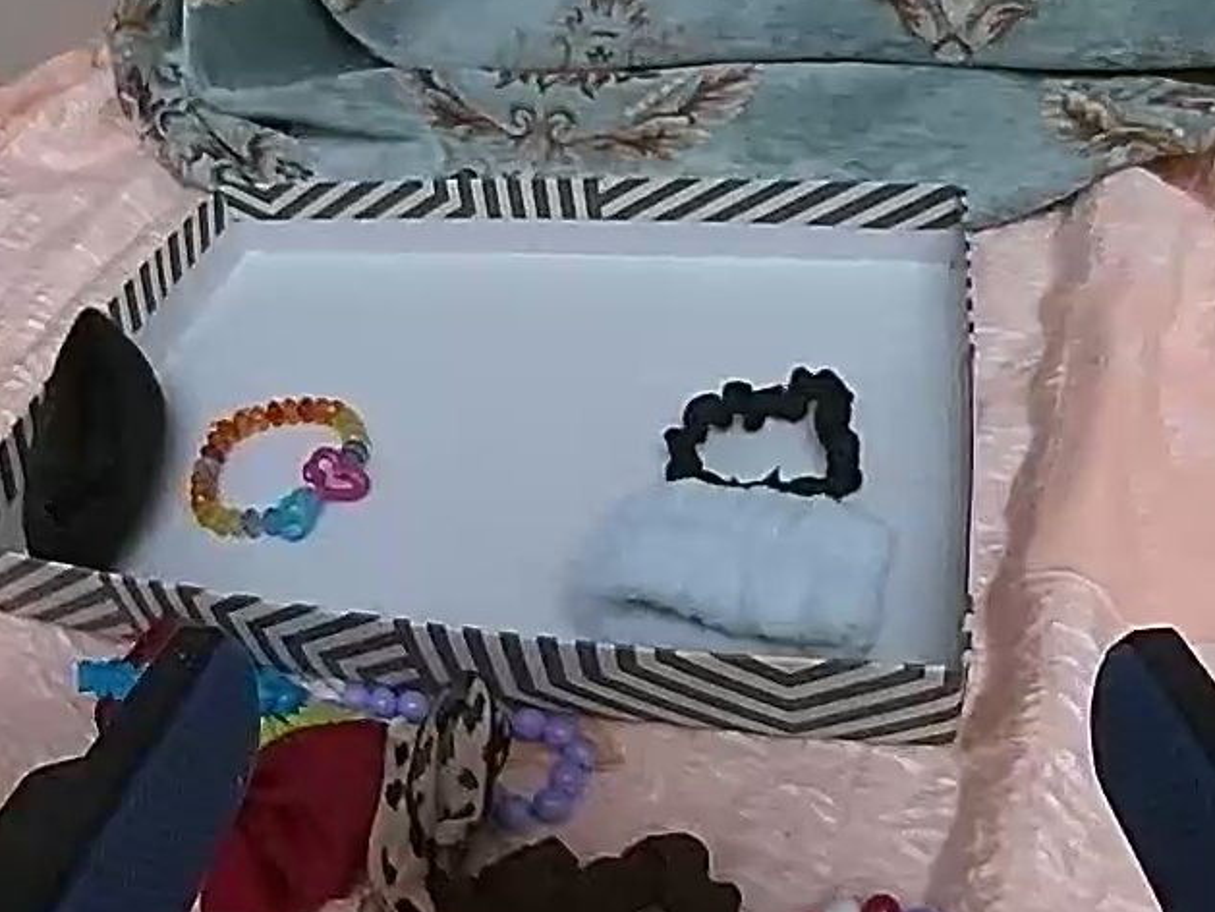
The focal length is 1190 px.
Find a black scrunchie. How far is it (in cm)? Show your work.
Pixel: (814, 399)
Opposite edges: (680, 423), (857, 435)
Apparent size = √((857 - 680)² + (435 - 423)²) = 177 px
Actual size ≈ 5.8 cm
Distance from the camera = focal length · actual size / apparent size = 1190 · 5.8 / 177 = 39.0 cm
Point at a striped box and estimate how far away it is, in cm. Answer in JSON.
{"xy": [673, 686], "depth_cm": 29.6}
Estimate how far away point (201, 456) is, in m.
0.415
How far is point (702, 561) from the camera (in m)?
0.314
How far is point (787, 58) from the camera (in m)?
0.549
